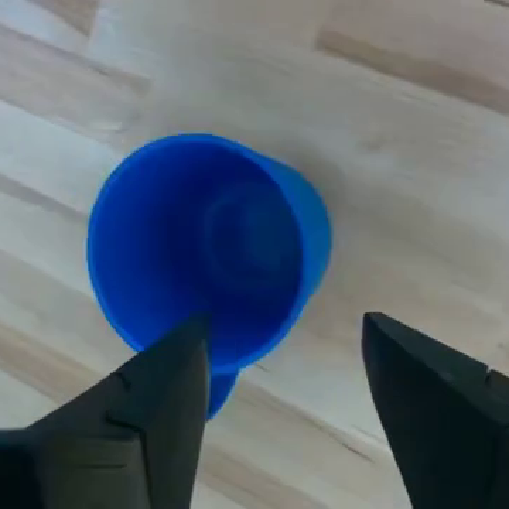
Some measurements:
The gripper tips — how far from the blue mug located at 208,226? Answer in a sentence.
The separation between the fingertips and the blue mug located at 208,226 measures 6.1 in.

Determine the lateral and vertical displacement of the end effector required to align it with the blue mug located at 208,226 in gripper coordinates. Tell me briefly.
It's 1.4 in left and 0.8 in down.

